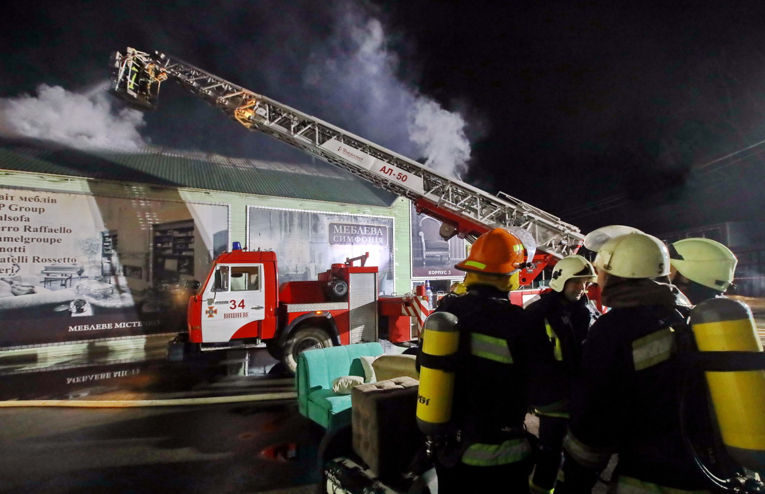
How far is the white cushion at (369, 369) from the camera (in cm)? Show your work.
Opposite edges: (370, 356), (370, 383)
Actual span ≈ 31.6 cm
Span in the image = 383 − 356 = 27 px
Focal length ≈ 370 px
Depth = focal length × actual span ÷ span in the image = 370 × 31.6 ÷ 27 = 433.0 cm
